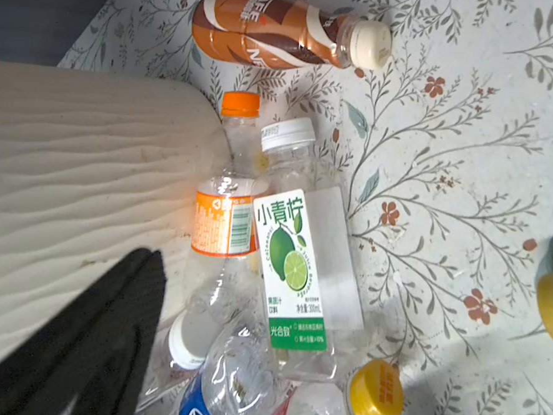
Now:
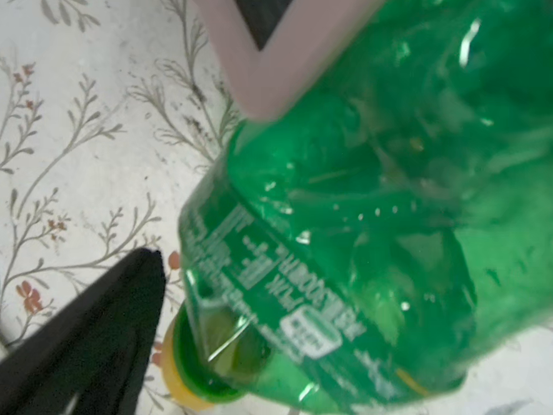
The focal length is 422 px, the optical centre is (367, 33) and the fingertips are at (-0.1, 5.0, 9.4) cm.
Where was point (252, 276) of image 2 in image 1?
out of view
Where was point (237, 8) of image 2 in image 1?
out of view
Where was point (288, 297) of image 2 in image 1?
out of view
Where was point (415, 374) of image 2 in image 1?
out of view
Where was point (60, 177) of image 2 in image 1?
[470, 156]
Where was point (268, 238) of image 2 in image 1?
out of view
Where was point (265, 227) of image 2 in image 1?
out of view
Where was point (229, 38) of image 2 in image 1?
out of view
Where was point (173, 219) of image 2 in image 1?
[548, 220]
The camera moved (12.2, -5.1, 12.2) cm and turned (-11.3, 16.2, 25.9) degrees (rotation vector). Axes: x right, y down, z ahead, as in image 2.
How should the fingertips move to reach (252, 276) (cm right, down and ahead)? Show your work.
Same point in image 1: out of view, so can't triangulate
Depth by eye ~ 8.9 cm
Right of the camera ~ -2.4 cm
Down from the camera ~ 4.8 cm
From the fingertips = (right, down, depth) - fingertips = (-2.4, 4.8, 8.9) - (-0.1, 5.0, 9.4) = (-2.3, -0.2, -0.5) cm
Between the fingers? maybe
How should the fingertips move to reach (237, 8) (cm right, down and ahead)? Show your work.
Same point in image 1: out of view, so can't triangulate
Depth by eye ~ 8.1 cm
Right of the camera = (x - centre x) * depth / focal length = (237 - 367) * 8.1 / 422 = -2.5 cm
Down from the camera = (y - centre y) * depth / focal length = (8 - 33) * 8.1 / 422 = -0.5 cm
From the fingertips = (right, down, depth) - fingertips = (-2.5, -0.5, 8.1) - (-0.1, 5.0, 9.4) = (-2.4, -5.5, -1.3) cm
Between the fingers? no
